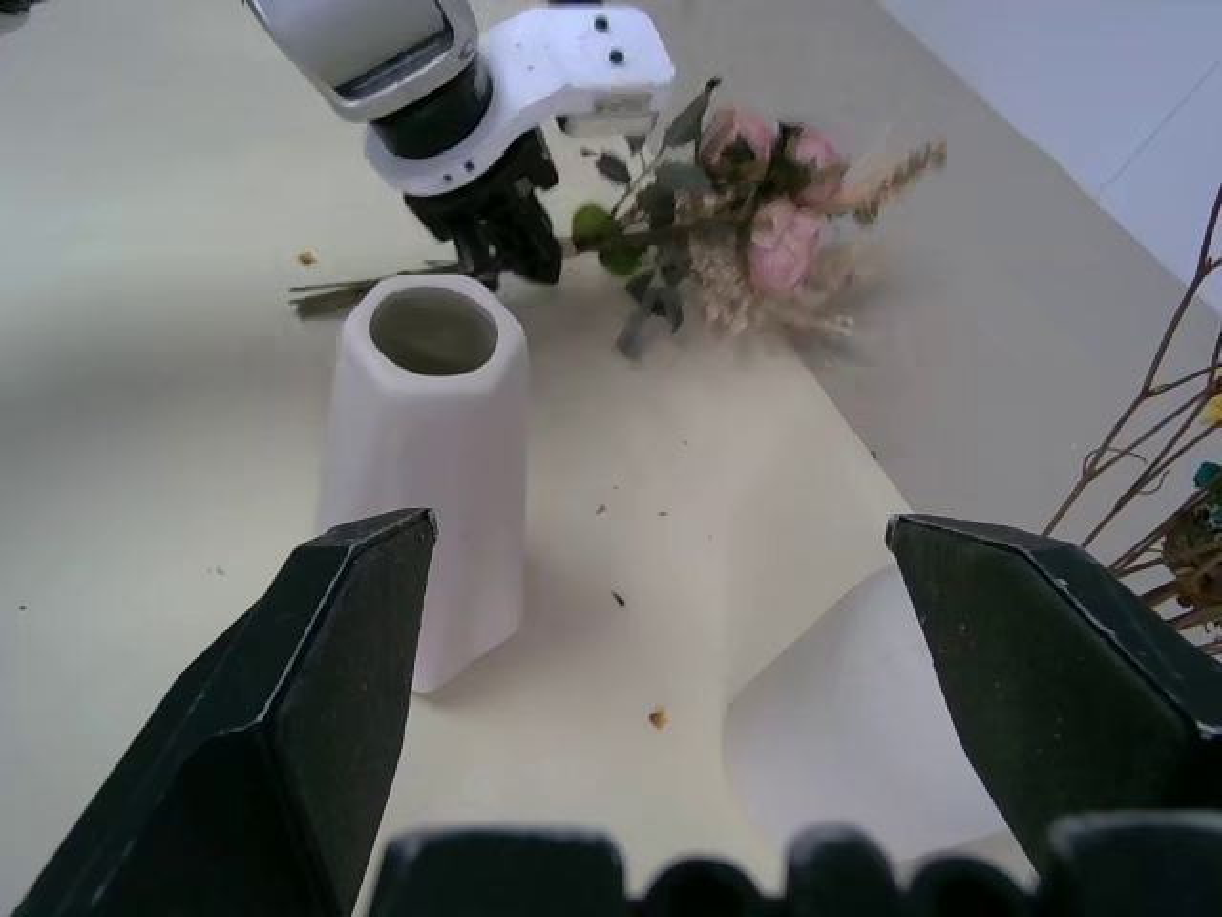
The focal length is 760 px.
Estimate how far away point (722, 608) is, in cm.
35.0
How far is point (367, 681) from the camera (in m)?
0.08
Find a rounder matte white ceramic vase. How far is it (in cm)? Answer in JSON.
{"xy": [426, 425], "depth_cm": 18.7}
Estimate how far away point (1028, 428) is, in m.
0.49
